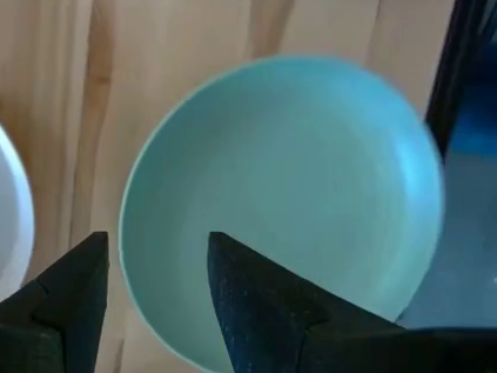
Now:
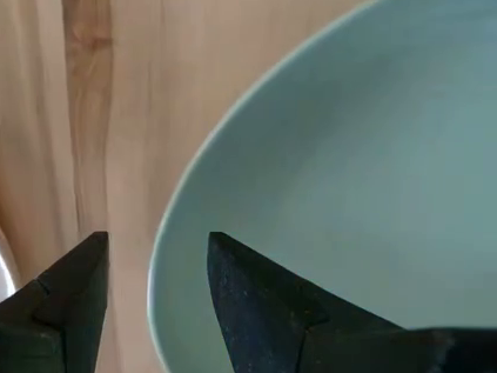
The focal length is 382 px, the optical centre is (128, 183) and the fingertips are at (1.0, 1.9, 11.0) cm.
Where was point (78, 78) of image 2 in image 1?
[88, 99]
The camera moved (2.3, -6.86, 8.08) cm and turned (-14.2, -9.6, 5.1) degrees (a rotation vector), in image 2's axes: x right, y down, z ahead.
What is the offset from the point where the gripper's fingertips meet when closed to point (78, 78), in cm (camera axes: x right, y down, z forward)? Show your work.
Same point in image 1: (88, 99)
Lens distortion: small
Without the rotation = (88, 99) rotated by (14.2, 9.6, -5.1) degrees = (139, -6)
Parallax in y = -6 - 78 = -84 px
Pixels from centre = -6 - 183 = -189 px
Depth = (focal length × move down - pixels from centre × move ahead) / parallax = (382 × (-6.86) - (-189) × 8.08) / (-84) = (-2620.52 - (-1527.12)) / (-84) = -1093.4 / (-84) = 13.0 cm
Right of the camera = (x - centre x) × depth / focal length = (78 - 128) × 13.0 / 382 = -1.7 cm
Down from the camera = (y - centre y) × depth / focal length = (78 - 183) × 13.0 / 382 = -3.6 cm
From the fingertips = (right, down, depth) - fingertips = (-1.7, -3.6, 13.0) - (1.0, 1.9, 11.0) = (-2.7, -5.5, 2.0) cm
Between the fingers? no
